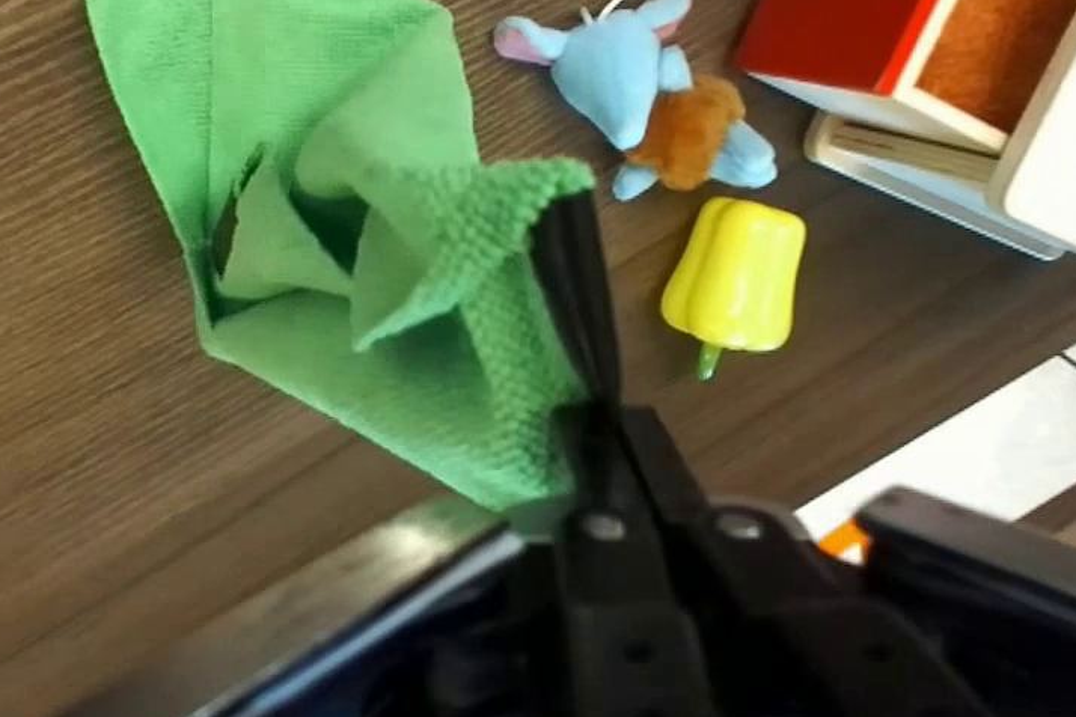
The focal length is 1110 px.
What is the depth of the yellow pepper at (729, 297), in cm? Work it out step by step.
Actual size ≈ 6.1 cm
Opposite edges: (718, 358), (747, 200)
Apparent size = √((747 - 718)² + (358 - 200)²) = 161 px
Depth = focal length · actual size / apparent size = 1110 · 6.1 / 161 = 42.1 cm
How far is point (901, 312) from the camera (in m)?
0.485
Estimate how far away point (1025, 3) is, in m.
0.362
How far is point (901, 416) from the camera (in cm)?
50.7
